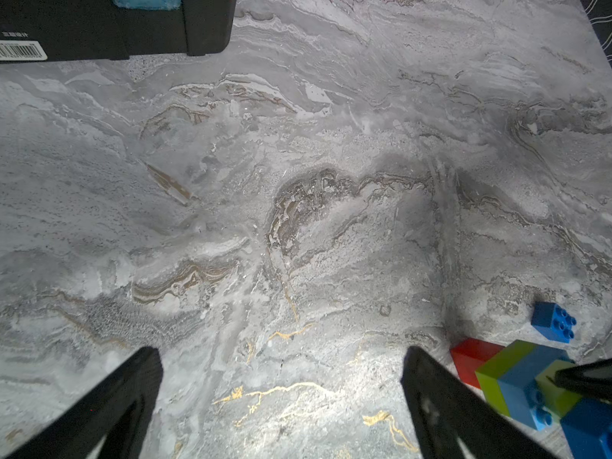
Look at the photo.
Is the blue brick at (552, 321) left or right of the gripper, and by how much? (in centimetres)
31.7 to the right

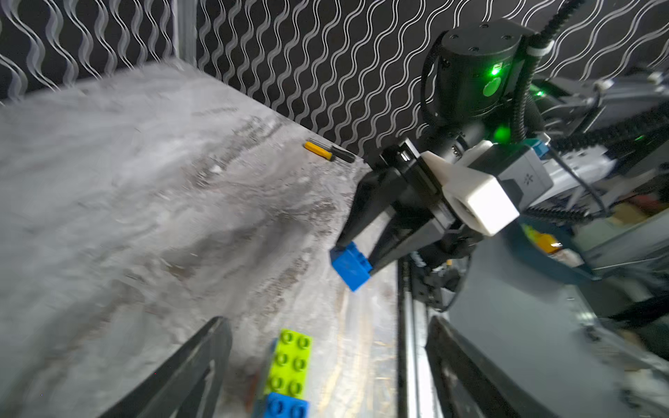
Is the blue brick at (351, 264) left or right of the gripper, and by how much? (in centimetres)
2.0 to the right

